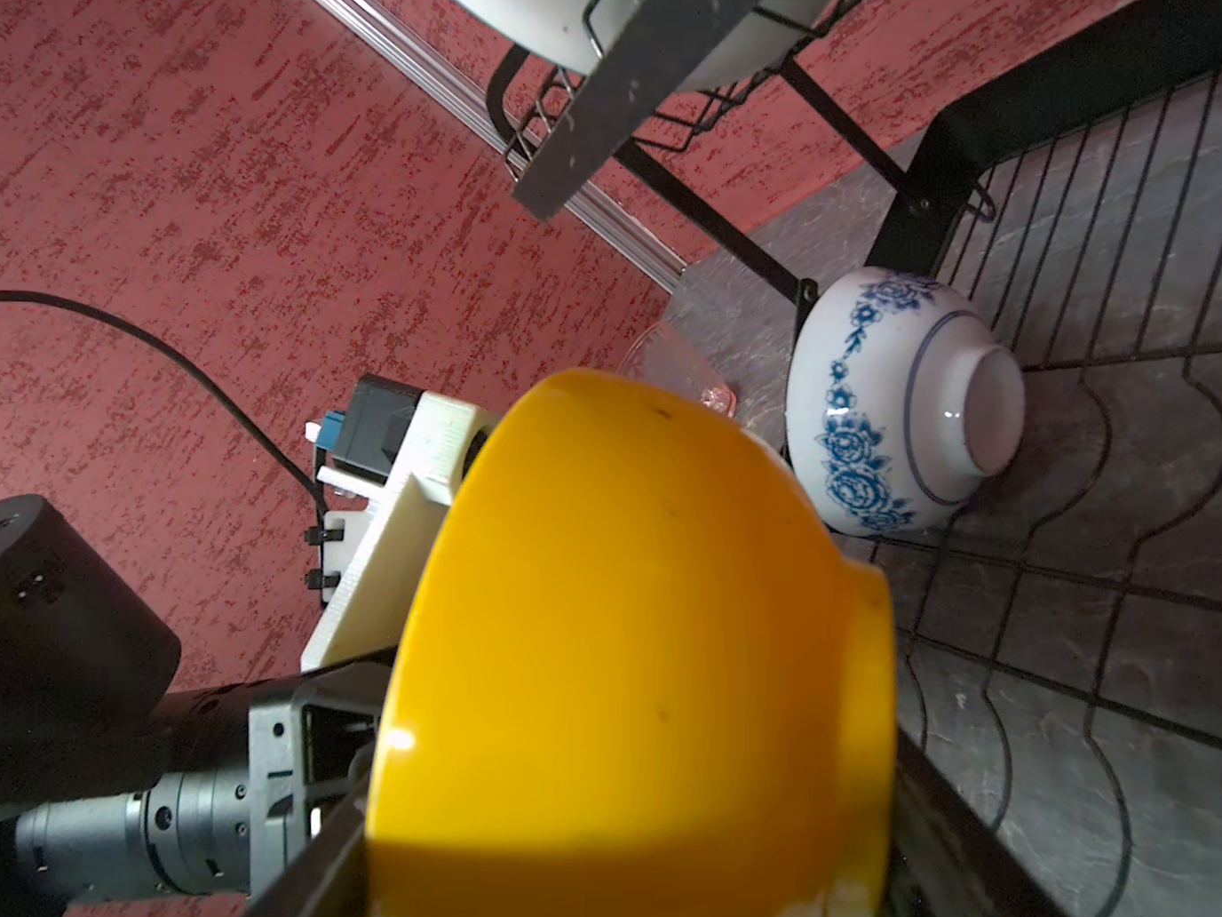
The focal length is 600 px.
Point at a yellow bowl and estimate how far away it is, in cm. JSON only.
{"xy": [636, 755], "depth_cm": 6.8}
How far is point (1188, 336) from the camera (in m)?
0.229
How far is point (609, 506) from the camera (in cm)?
7.9
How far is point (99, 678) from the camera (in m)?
0.162
